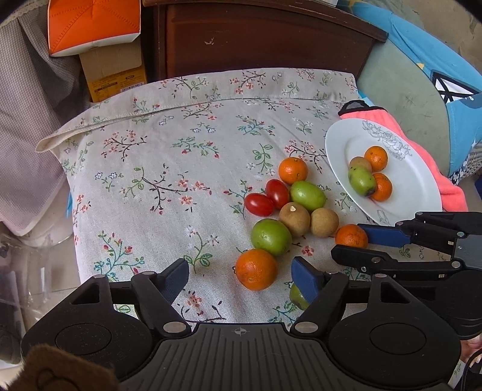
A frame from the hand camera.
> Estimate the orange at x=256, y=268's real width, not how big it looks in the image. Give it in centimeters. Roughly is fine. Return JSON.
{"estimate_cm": 3}
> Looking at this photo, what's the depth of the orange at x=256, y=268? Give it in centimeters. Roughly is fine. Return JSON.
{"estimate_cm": 15}
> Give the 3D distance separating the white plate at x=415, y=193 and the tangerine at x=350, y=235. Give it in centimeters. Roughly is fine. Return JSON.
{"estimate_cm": 17}
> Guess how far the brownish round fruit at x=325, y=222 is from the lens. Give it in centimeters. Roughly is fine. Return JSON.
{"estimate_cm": 18}
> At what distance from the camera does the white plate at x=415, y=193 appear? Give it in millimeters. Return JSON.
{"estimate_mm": 249}
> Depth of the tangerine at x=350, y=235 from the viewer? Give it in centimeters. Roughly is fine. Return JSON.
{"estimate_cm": 18}
